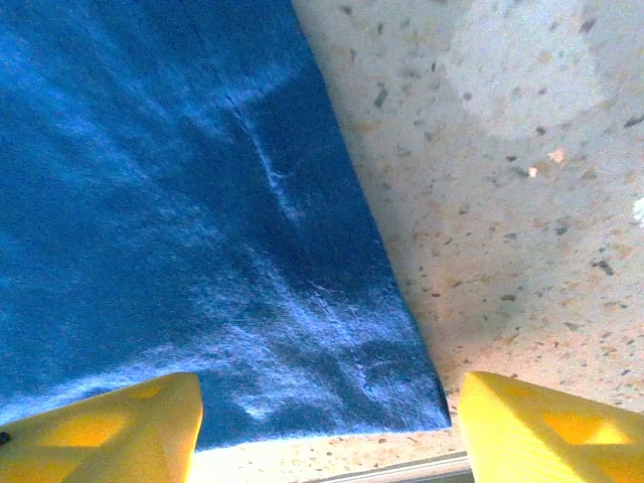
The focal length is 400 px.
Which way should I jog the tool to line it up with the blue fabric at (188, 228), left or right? left
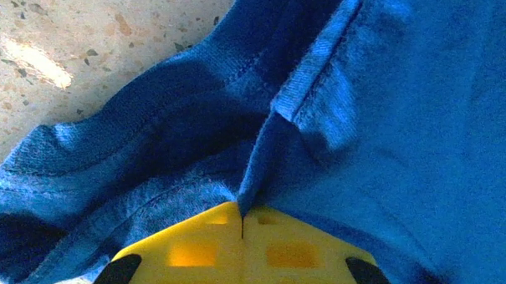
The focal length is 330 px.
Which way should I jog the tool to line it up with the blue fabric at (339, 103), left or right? right
